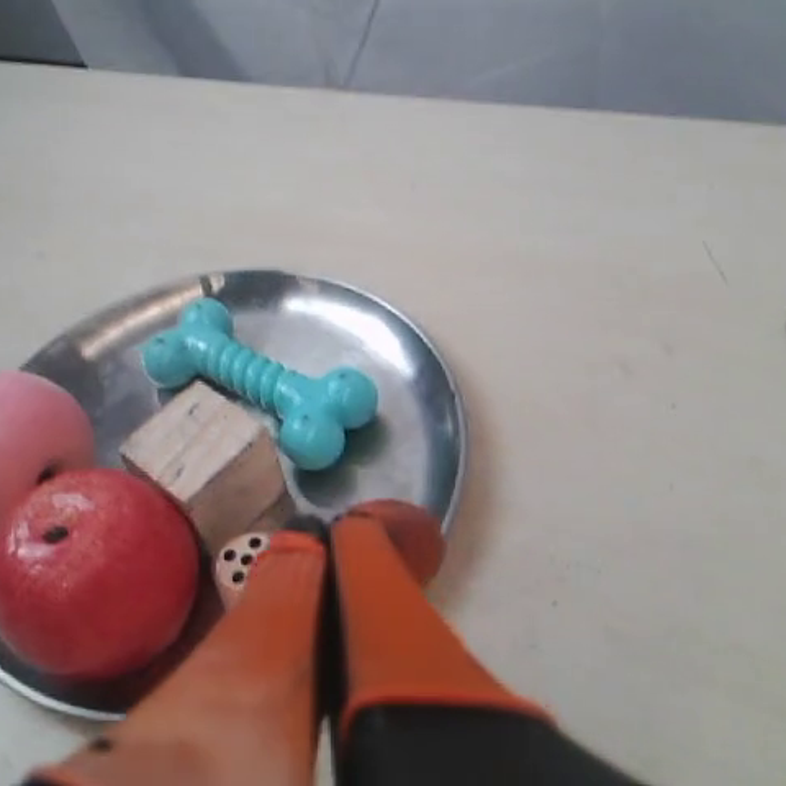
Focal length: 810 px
Question: Ignoring left-right and up-down, how far ahead of the fingers along the gripper's pointing direction is the plate @ (315, 326)?
Answer: Depth-wise, along the approach, the plate @ (315, 326) lies in front of the fingers by 33.7 cm.

Question: Compute the lateral displacement of the plate @ (315, 326) from the center of the fingertips.
Answer: Lining my fingers up with the plate @ (315, 326) takes a sideways move of 0.6 cm left.

